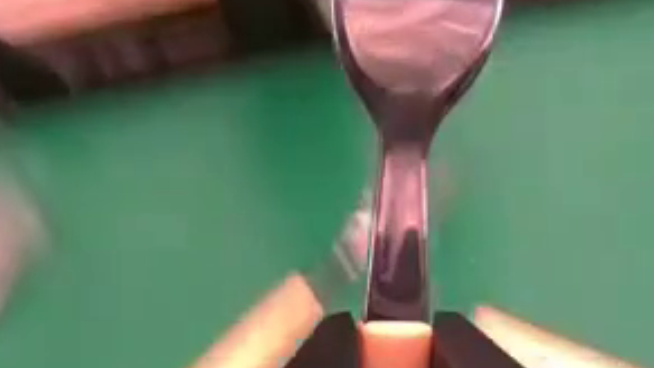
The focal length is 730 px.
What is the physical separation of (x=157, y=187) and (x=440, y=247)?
15.2 centimetres

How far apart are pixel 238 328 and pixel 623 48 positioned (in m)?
0.258

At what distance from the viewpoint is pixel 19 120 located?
0.437 meters

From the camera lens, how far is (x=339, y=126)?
39.2 cm

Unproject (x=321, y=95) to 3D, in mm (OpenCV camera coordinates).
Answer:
(-4, -49, 411)

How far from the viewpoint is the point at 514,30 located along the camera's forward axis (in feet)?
1.403

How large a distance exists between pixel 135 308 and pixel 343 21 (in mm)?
256

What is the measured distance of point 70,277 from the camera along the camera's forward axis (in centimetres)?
34.9

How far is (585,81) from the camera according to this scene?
392mm

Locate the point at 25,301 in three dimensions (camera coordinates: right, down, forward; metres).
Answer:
(-0.146, 0.057, 0.344)

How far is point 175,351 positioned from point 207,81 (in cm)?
18.3

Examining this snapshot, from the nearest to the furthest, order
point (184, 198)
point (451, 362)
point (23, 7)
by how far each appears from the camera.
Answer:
point (451, 362), point (184, 198), point (23, 7)

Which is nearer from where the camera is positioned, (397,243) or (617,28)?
(397,243)

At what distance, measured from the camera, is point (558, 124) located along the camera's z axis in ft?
1.224

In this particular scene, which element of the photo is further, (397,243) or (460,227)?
(460,227)

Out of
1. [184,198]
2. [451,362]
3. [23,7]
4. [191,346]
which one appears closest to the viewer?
[451,362]

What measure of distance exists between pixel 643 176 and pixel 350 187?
137 millimetres

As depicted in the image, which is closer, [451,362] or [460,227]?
[451,362]

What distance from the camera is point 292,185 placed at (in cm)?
36.9

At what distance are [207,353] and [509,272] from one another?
0.135 metres

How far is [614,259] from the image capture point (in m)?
0.316

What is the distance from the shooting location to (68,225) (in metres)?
0.373

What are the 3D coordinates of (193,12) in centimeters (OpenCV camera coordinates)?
(-8.3, -10.5, 45.3)
